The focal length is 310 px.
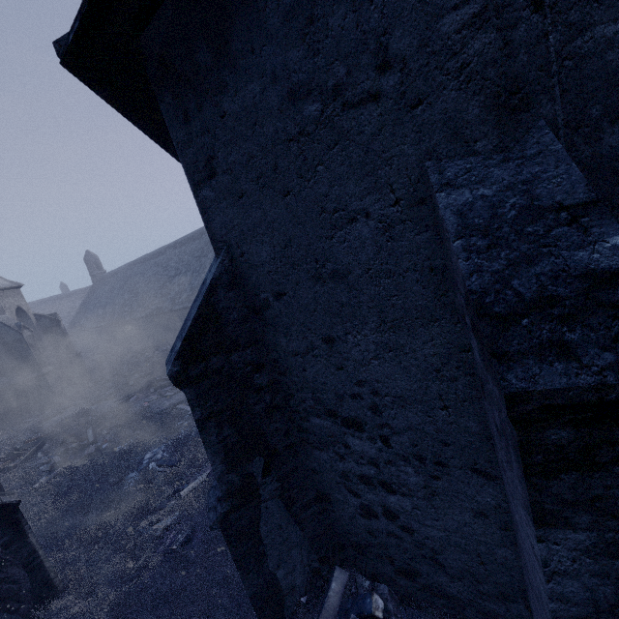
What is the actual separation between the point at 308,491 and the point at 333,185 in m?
3.79

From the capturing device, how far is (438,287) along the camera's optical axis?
2369 mm

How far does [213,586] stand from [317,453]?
3076 mm

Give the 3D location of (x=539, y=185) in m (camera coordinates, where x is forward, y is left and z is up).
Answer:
(1.69, -1.25, 0.68)

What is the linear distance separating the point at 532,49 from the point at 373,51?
0.93m

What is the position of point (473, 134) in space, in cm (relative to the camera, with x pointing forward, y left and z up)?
(193, -102, 109)

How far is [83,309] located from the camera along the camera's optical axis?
141ft

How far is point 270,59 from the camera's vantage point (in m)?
2.47

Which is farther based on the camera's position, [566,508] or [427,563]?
[427,563]

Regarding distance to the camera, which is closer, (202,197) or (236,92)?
(236,92)

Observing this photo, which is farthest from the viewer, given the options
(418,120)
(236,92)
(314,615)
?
(314,615)

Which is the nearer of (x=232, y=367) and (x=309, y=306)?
(x=309, y=306)

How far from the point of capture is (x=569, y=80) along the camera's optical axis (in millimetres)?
1883

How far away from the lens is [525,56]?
1.79 metres

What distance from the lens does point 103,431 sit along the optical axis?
12.2 metres

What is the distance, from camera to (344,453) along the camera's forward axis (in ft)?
11.9

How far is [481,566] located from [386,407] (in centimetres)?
187

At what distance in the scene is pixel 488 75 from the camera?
179 centimetres

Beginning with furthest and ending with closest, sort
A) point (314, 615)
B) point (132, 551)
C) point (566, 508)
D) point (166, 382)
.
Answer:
1. point (166, 382)
2. point (132, 551)
3. point (314, 615)
4. point (566, 508)

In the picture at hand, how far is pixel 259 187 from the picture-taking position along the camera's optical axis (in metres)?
2.97

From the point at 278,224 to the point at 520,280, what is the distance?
2117 millimetres

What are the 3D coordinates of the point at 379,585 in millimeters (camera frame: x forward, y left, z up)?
(4152, -941, -3705)

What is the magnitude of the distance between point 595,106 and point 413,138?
3.65 feet
